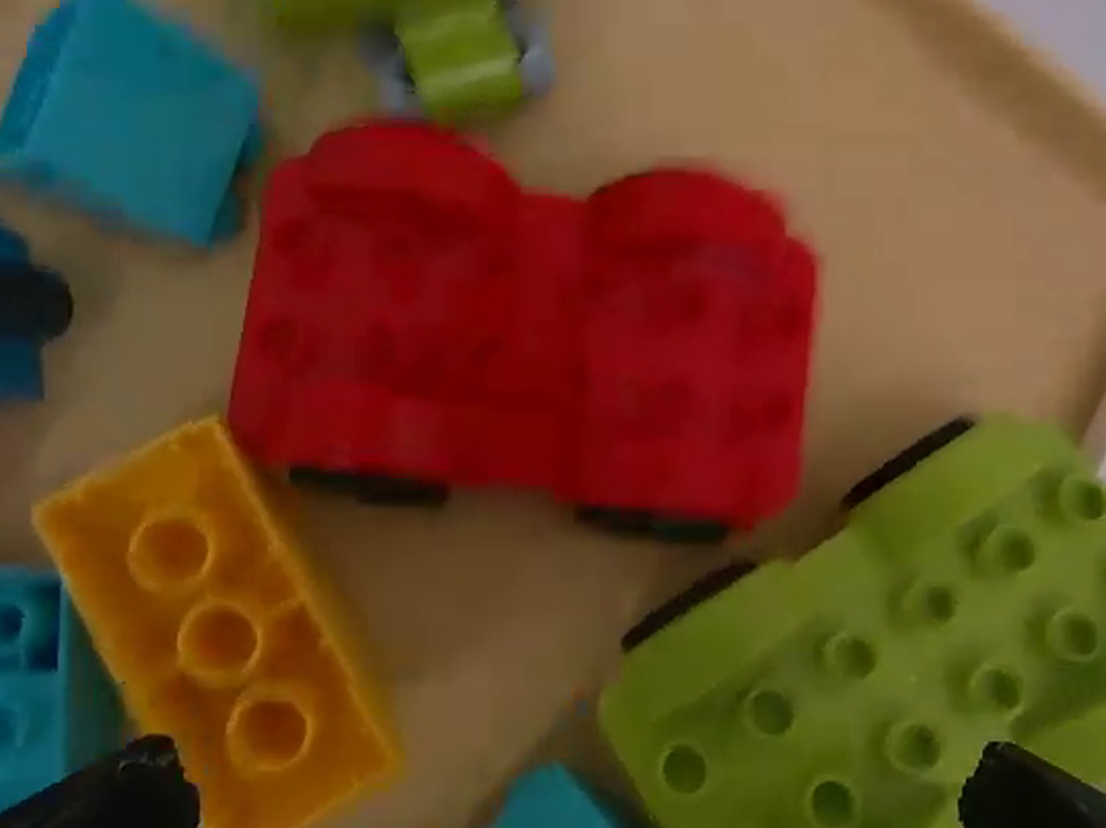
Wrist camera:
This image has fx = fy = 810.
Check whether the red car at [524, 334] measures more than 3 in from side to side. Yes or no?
No.
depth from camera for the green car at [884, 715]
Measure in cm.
From the lens, the green car at [884, 715] is about 12.3 cm away.
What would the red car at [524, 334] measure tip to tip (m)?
The true length of the red car at [524, 334], not its pixel size, is 0.095 m.
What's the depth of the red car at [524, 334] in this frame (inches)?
In camera coordinates, the red car at [524, 334] has a depth of 5.1 in.
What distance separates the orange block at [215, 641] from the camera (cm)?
The distance between the lens and the orange block at [215, 641] is 12.7 cm.
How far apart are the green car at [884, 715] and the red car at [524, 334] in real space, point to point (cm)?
The distance of the green car at [884, 715] from the red car at [524, 334] is about 8.2 cm.
